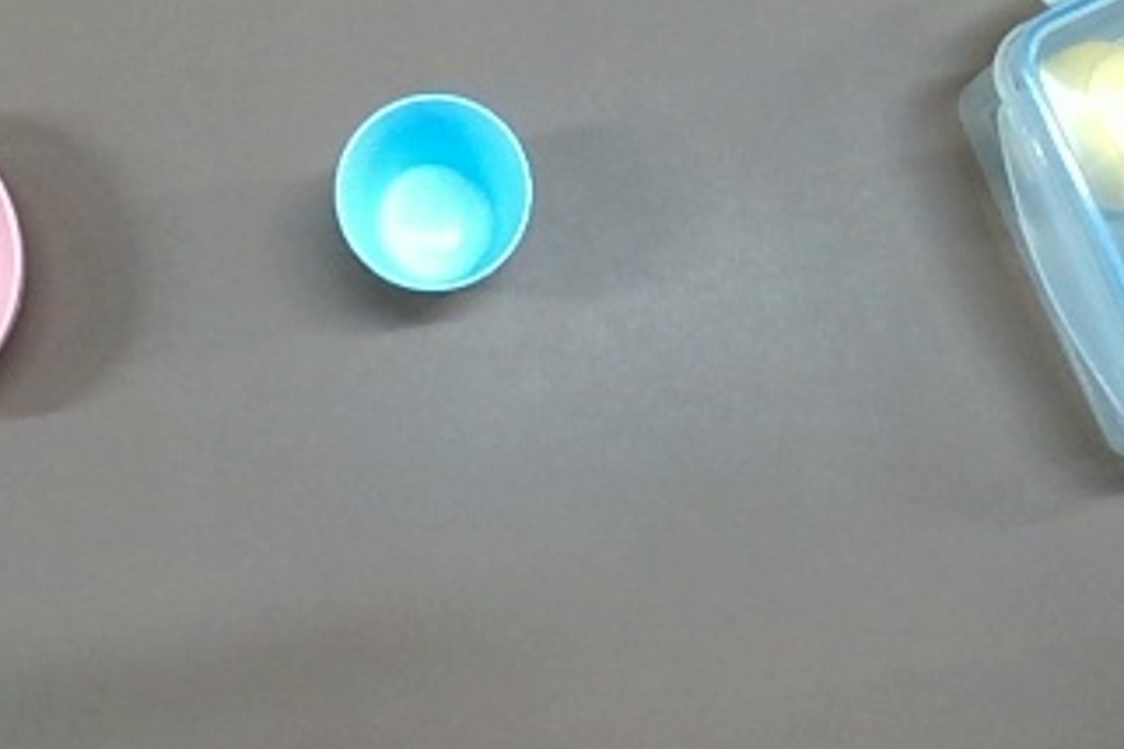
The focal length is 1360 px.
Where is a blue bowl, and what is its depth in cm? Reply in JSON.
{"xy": [432, 183], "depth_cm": 59.7}
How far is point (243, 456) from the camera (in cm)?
60.9
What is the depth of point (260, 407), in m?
0.609
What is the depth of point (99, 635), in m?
0.612
